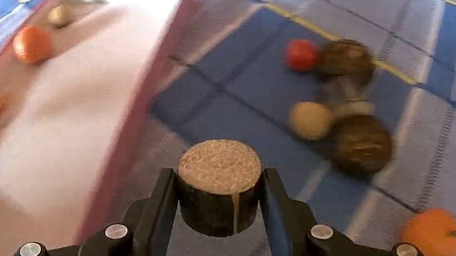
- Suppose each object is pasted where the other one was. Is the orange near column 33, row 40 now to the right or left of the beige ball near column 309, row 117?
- Right.
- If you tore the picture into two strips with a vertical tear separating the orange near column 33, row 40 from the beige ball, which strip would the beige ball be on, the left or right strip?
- Right.
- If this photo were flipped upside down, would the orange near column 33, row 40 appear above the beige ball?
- No.
